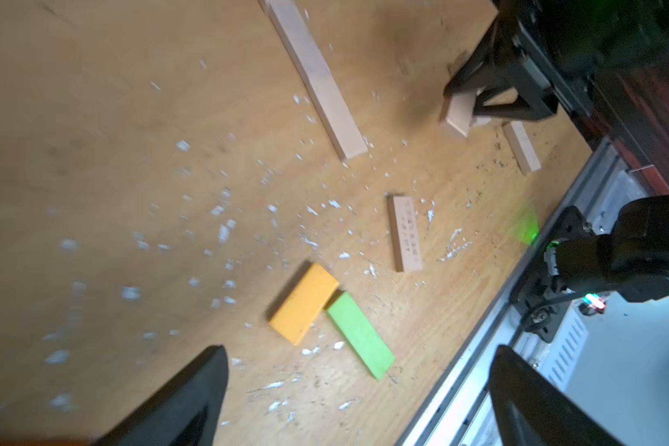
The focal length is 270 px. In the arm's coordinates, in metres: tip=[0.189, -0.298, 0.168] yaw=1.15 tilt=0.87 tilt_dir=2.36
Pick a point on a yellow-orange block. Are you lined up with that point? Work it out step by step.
Yellow-orange block: pixel (303, 302)
Going straight down, the gripper lands at: (283, 328)
Gap right in the picture ≈ 0.016 m
Gap up in the picture ≈ 0.019 m
Picture right, in the arm's axes = (cos(yaw), sin(yaw)) = (cos(1.15), sin(1.15)) = (0.408, 0.913)
Picture up, in the arm's axes = (-sin(yaw), cos(yaw)) = (-0.913, 0.408)
Move = gap right × picture right + gap up × picture up = 0.016 × (0.408, 0.913) + 0.019 × (-0.913, 0.408) = (-0.011, 0.022) m
Goal = tip + move = (0.189, -0.298) + (-0.011, 0.022) = (0.178, -0.276) m
Distance to move = √((-0.011)² + 0.022²) = 0.025 m
Lined up (within 0.02 m)? 0.025 ≥ 0.02, so no
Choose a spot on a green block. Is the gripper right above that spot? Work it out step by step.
Green block: pixel (360, 334)
Going straight down, the gripper lands at: (283, 328)
Gap right in the picture ≈ 0.070 m
Gap up in the picture ≈ -0.007 m
Picture right, in the arm's axes = (cos(yaw), sin(yaw)) = (cos(1.15), sin(1.15)) = (0.408, 0.913)
Picture up, in the arm's axes = (-sin(yaw), cos(yaw)) = (-0.913, 0.408)
Move = gap right × picture right + gap up × picture up = 0.070 × (0.408, 0.913) + (-0.007) × (-0.913, 0.408) = (0.035, 0.061) m
Goal = tip + move = (0.189, -0.298) + (0.035, 0.061) = (0.224, -0.237) m
Distance to move = √(0.035² + 0.061²) = 0.070 m
Lined up (within 0.02 m)? 0.070 ≥ 0.02, so no
